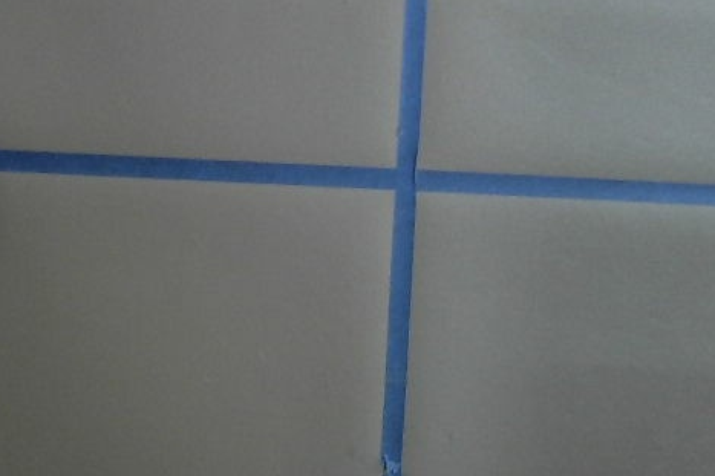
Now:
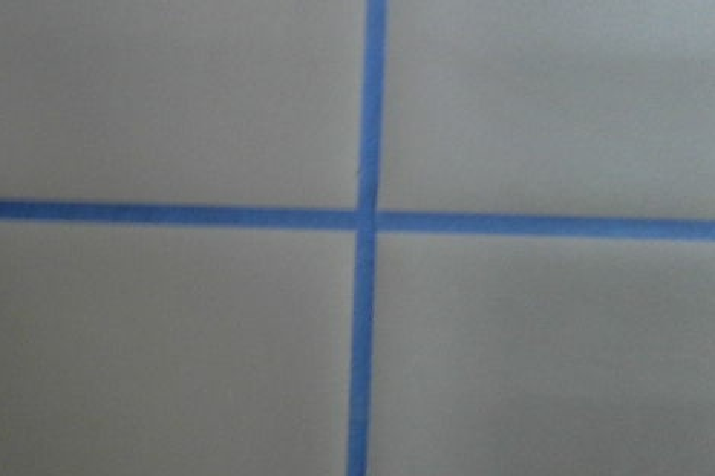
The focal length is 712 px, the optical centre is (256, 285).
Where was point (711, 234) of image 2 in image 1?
out of view
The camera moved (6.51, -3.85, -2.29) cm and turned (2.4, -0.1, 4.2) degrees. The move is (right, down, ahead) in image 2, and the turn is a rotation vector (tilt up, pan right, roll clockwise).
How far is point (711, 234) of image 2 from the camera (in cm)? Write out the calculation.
Match in image 1: out of view, so can't triangulate
Estimated depth ≈ 34.8 cm
